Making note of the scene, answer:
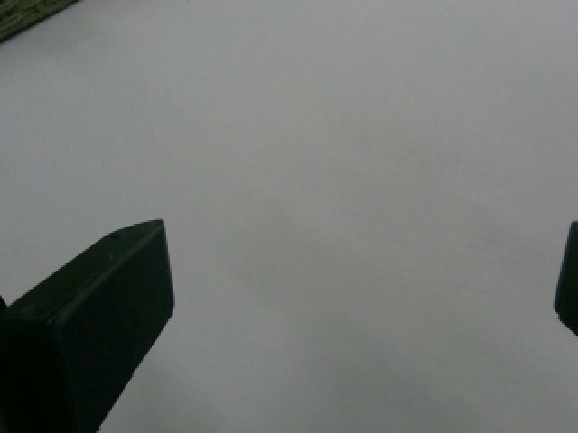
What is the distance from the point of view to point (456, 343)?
0.167m

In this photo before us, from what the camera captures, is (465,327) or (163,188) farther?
(163,188)

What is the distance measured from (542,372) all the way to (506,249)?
5.7cm

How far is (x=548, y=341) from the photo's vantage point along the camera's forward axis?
0.160 m

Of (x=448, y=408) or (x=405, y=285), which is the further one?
(x=405, y=285)

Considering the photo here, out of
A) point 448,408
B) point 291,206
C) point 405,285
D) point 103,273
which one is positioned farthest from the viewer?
point 291,206

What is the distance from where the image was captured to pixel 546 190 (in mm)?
195

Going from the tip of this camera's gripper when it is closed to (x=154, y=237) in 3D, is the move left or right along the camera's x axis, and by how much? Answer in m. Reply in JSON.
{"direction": "left", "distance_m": 0.047}

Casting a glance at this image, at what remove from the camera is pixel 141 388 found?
0.608 feet

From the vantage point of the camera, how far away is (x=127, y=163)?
0.258 m

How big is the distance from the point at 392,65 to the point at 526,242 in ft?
0.484

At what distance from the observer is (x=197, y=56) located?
0.993 ft

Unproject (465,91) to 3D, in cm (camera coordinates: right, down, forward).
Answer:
(11.2, -8.0, 23.9)

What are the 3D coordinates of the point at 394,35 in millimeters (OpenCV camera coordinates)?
(77, -132, 278)

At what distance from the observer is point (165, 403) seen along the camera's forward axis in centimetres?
18.0

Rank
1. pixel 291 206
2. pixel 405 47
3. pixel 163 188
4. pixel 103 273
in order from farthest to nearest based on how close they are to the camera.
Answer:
pixel 405 47 > pixel 163 188 > pixel 291 206 > pixel 103 273

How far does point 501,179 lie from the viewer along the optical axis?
8.00 inches

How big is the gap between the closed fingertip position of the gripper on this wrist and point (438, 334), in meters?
0.090

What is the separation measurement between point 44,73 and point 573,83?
0.379 meters

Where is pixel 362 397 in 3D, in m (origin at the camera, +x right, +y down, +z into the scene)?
(0.031, 0.077, 0.165)

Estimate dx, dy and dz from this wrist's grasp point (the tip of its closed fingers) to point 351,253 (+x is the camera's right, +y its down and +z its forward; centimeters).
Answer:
(1.3, 1.2, 8.8)

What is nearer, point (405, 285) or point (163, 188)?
point (405, 285)

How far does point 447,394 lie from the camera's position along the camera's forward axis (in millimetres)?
158

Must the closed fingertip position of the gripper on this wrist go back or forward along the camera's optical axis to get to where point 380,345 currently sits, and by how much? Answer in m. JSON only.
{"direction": "forward", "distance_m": 0.063}

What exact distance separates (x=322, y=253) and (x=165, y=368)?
92mm

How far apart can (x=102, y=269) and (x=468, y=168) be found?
7.70 inches

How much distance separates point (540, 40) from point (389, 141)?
0.439 ft
